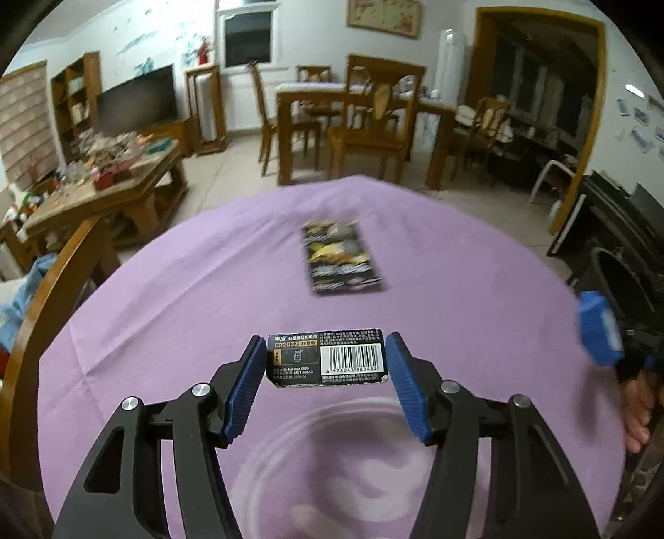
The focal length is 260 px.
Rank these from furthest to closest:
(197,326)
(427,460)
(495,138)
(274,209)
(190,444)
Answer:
(495,138) → (274,209) → (197,326) → (427,460) → (190,444)

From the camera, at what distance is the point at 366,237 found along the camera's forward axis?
258mm

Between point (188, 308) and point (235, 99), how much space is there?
3.481 metres

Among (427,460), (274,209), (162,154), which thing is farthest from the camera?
(162,154)

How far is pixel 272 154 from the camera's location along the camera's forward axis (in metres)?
2.385

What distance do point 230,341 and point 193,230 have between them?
0.150 meters

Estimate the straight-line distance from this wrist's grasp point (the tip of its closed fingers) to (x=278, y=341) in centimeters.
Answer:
2.5

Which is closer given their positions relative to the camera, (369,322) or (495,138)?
(369,322)

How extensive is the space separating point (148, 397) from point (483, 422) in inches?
7.55

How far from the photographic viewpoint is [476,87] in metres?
2.487

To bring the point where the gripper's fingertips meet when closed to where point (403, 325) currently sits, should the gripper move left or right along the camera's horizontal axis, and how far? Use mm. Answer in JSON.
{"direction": "right", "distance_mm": 59}

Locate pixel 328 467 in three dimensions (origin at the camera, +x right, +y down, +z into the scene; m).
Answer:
(0.001, 0.108, 0.116)

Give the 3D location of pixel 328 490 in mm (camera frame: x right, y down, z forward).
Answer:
(1, 118, 106)

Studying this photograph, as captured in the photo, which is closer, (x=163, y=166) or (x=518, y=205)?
(x=163, y=166)

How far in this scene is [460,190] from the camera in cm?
213.6

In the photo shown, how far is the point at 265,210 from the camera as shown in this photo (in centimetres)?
28.2

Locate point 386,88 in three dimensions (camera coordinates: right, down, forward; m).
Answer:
(0.329, -1.042, 1.105)

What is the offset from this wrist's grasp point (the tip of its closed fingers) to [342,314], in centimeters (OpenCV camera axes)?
(1.2, -0.6, 6.3)

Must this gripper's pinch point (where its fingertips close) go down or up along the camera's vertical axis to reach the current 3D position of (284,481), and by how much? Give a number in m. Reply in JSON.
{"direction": "down", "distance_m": 0.079}

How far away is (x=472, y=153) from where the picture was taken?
2518mm

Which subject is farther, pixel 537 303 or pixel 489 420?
pixel 537 303

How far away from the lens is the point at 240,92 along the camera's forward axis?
8.240 feet

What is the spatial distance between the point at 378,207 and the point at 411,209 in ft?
0.142

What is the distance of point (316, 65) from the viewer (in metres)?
2.458

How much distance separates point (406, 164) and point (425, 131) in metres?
0.733

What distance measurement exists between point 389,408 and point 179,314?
0.172 metres

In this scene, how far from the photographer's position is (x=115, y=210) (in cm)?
110.7
